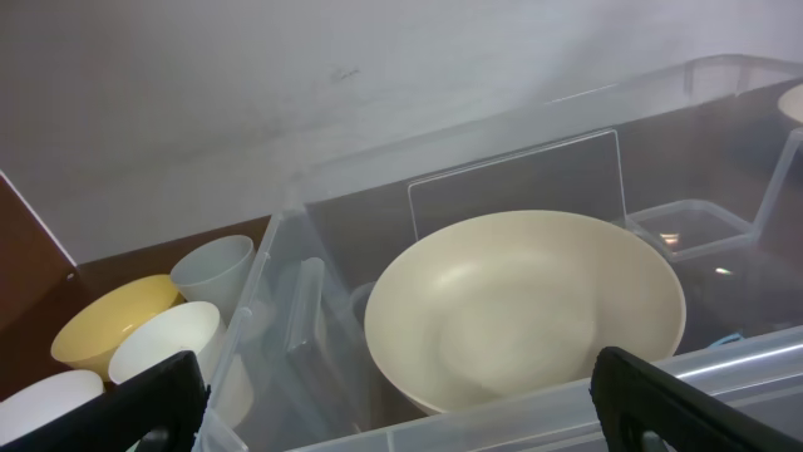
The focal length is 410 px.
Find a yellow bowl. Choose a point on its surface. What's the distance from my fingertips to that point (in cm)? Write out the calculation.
Where the fingertips would meet: at (399, 371), depth: about 9.5 cm
Yellow bowl: at (88, 340), depth: about 40.1 cm
Forward = object depth - fingertip depth = 40.1 - 9.5 = 30.6 cm
Right of the fingertips: about -31.3 cm
Down from the fingertips: about 7.9 cm
Total distance = sqrt(forward^2 + right^2 + down^2) = sqrt(30.6^2 + (-31.3)^2 + 7.9^2) = 44.5 cm
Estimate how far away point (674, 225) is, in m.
0.375
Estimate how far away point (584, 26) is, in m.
0.542
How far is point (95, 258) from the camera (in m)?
0.660
